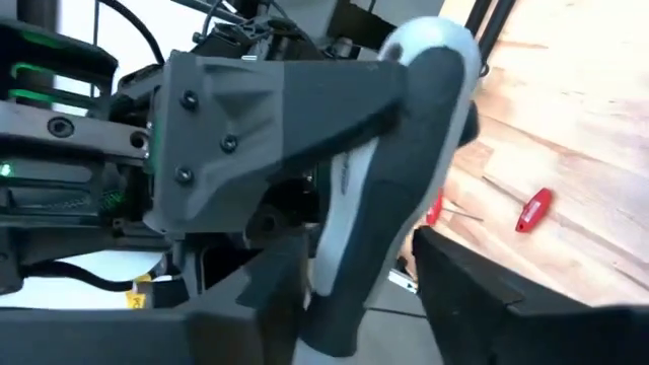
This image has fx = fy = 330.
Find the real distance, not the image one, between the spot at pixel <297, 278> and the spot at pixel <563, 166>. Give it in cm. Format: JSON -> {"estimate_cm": 52.7}
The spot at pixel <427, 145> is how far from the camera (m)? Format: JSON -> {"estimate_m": 0.078}
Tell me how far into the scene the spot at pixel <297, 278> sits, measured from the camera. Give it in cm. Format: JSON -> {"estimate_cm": 8.5}
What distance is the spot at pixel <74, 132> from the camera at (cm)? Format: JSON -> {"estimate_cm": 10.2}
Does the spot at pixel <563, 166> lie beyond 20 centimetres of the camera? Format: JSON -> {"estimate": true}
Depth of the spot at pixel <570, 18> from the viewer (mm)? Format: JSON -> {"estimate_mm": 494}
